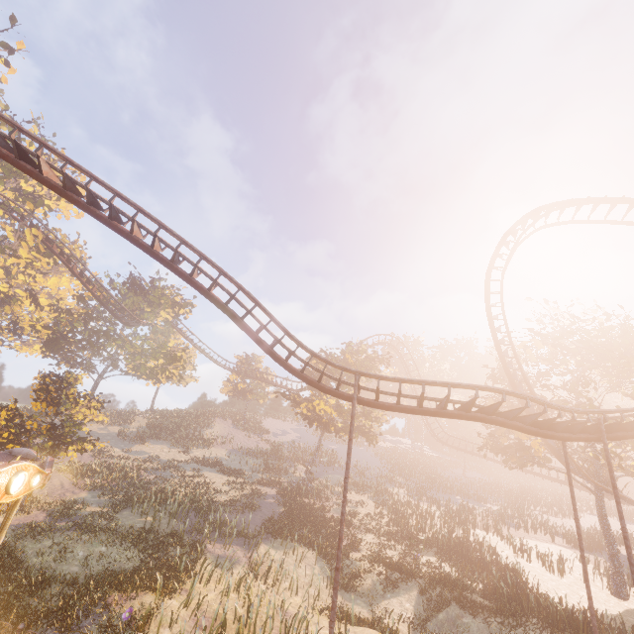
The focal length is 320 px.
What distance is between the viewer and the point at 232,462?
121ft

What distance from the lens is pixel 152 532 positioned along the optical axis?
17250mm

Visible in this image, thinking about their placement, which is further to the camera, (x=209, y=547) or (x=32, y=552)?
(x=209, y=547)

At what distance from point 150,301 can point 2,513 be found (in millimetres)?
24921

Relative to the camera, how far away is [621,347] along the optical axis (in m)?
24.8

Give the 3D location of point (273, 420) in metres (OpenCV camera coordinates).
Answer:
(-8.87, 21.31, 65.25)

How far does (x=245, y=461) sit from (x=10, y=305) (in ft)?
107

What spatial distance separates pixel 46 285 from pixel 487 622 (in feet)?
164

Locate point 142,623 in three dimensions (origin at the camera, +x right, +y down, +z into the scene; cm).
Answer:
(-567, 994, 1028)

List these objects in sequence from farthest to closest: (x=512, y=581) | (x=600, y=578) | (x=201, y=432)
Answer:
(x=201, y=432), (x=600, y=578), (x=512, y=581)

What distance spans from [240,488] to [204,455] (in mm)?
9604

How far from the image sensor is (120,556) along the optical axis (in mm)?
14641

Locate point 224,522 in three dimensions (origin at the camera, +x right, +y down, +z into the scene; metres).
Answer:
(-5.81, 12.90, 19.89)

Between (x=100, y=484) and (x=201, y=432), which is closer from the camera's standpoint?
(x=100, y=484)

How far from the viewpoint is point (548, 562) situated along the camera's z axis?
23031mm

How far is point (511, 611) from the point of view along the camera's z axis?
14938 mm

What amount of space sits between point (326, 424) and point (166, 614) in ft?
62.8

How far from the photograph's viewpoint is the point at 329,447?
176ft

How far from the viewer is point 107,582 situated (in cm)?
1216

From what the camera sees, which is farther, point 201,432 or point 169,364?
point 201,432

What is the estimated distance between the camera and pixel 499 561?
22516 mm

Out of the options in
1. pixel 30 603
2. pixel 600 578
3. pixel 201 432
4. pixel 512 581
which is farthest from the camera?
pixel 201 432

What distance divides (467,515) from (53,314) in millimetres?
53649
